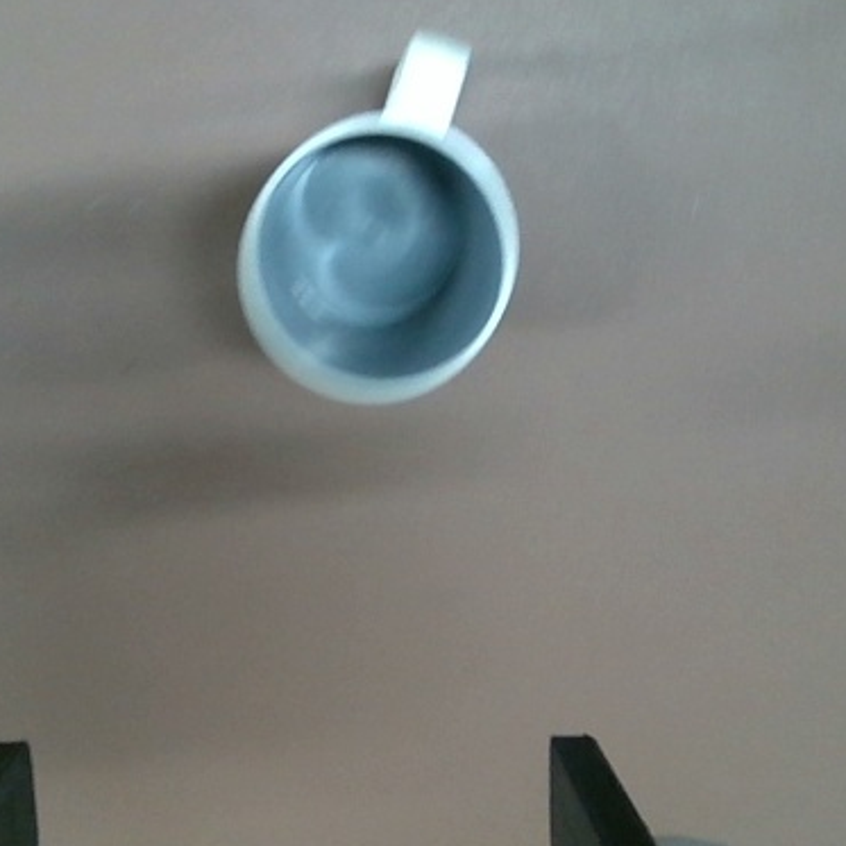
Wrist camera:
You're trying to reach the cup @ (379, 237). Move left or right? right
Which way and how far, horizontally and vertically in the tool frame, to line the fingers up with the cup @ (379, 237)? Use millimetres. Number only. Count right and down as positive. [23, -114]
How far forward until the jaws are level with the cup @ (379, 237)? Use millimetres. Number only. 189
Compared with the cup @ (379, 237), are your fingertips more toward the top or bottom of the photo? bottom
